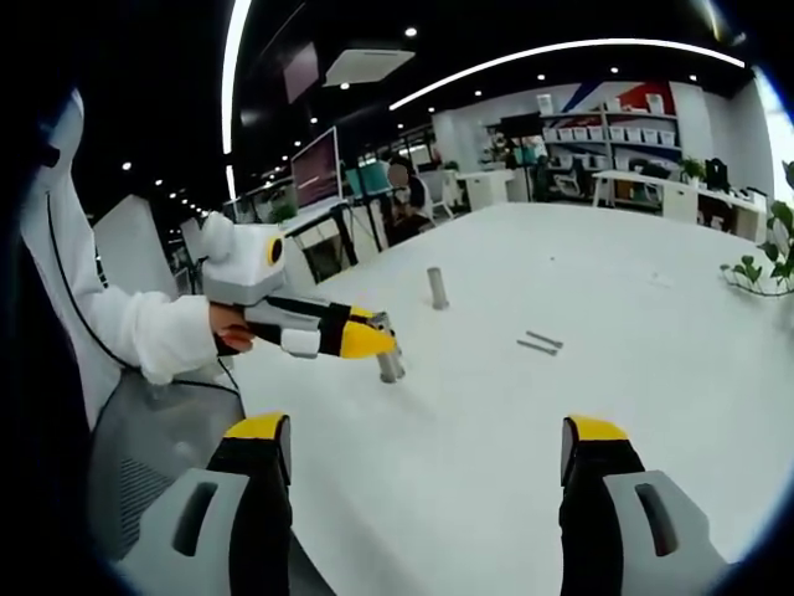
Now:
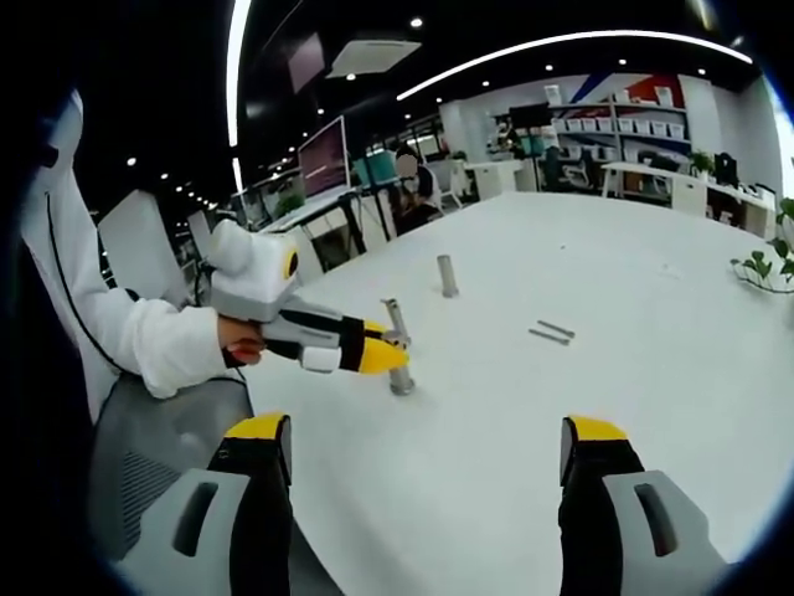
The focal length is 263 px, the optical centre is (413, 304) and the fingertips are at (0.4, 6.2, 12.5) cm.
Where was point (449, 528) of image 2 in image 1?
[444, 530]
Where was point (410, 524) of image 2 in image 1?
[404, 526]
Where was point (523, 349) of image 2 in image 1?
[512, 360]
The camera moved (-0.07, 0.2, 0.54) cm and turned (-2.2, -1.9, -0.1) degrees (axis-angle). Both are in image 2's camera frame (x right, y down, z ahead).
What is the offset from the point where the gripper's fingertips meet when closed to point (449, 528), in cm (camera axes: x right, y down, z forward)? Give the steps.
Same point in image 1: (444, 530)
Lens distortion: too large to triangulate
Estimated depth ≈ 13.3 cm
Right of the camera ≈ 2.5 cm
Down from the camera ≈ 15.7 cm
From the fingertips = (right, down, depth) − fingertips = (2.5, 15.7, 13.3) − (0.4, 6.2, 12.5) = (2.1, 9.5, 0.8) cm
Is that point where the fingertips would close? no
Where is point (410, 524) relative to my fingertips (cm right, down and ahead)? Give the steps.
Same point in image 1: (404, 526)
Lens distortion: too large to triangulate
Estimated depth ≈ 14.1 cm
Right of the camera ≈ -0.3 cm
Down from the camera ≈ 15.9 cm
From the fingertips = (right, down, depth) − fingertips = (-0.3, 15.9, 14.1) − (0.4, 6.2, 12.5) = (-0.7, 9.7, 1.6) cm
Is that point where the fingertips would close? no
